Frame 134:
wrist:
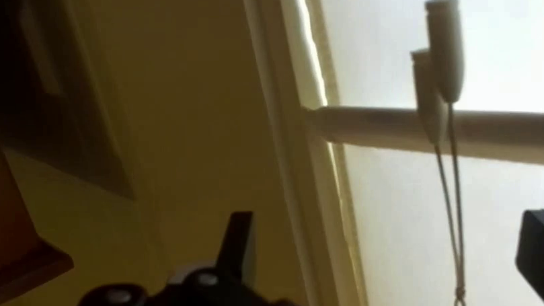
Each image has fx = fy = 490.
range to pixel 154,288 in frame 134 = 19.0 inches
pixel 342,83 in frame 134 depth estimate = 8.8 inches
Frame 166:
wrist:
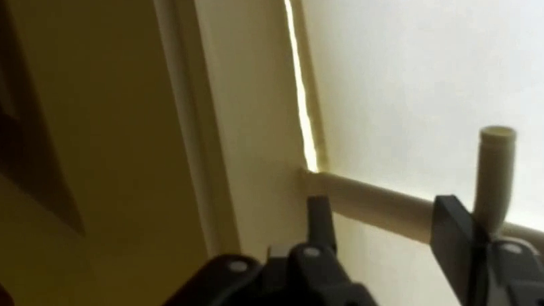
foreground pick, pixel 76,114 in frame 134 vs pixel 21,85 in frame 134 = pixel 76,114 in frame 134
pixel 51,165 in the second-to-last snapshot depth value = 23.2 inches
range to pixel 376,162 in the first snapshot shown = 8.4 inches
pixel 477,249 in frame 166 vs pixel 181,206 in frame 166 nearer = pixel 477,249 in frame 166
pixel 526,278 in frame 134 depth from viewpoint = 6.0 inches
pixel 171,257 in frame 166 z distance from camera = 10.4 inches
